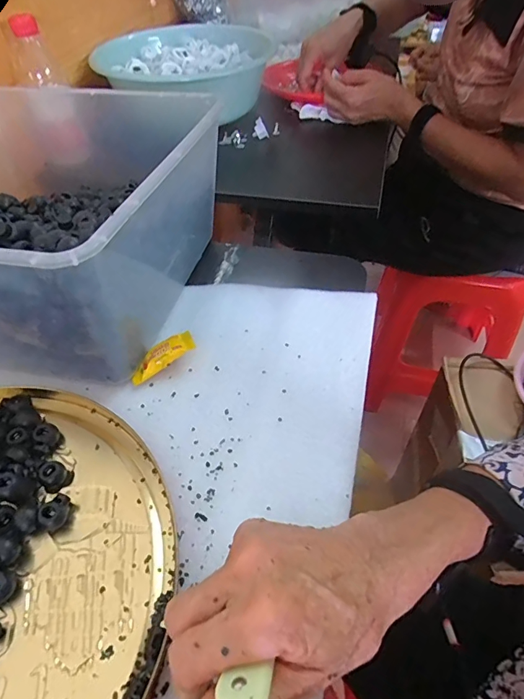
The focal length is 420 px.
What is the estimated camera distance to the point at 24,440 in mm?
308

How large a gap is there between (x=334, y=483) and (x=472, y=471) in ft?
0.309

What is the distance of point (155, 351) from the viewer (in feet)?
1.182

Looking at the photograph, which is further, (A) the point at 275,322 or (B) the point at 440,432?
(B) the point at 440,432

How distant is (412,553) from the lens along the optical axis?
231mm

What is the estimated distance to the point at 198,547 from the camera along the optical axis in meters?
0.268

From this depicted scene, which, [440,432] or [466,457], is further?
[440,432]

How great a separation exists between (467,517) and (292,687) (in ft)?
0.460

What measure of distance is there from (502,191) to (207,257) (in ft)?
1.687

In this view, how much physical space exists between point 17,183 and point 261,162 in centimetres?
38.4

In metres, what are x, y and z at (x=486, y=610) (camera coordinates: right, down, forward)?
(0.211, 0.245, 0.398)

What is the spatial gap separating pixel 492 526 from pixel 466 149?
587 mm

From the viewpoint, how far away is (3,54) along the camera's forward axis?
56.1 cm

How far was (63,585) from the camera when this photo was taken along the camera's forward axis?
0.254 meters

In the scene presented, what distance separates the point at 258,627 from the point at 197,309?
0.280 meters

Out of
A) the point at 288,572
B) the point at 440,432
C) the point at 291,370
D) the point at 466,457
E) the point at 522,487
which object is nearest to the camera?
the point at 288,572

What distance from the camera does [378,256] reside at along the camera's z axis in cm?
89.0

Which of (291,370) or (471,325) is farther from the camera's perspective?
(471,325)

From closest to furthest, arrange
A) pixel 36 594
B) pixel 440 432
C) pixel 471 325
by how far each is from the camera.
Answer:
1. pixel 36 594
2. pixel 440 432
3. pixel 471 325

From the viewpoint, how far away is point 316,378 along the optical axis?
0.345 meters

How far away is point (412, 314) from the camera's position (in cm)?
101.2

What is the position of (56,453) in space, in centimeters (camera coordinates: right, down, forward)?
(-15.1, 7.7, 31.3)

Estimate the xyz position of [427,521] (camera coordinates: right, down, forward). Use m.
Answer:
(0.097, 0.101, 0.250)
